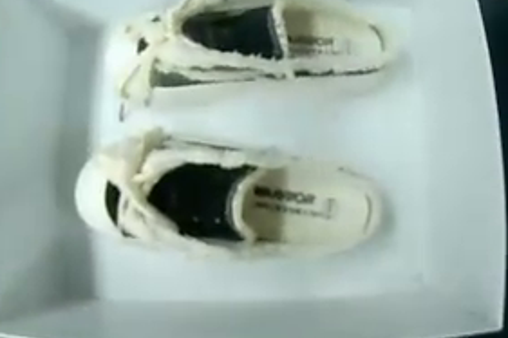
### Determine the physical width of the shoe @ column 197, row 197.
0.076 meters

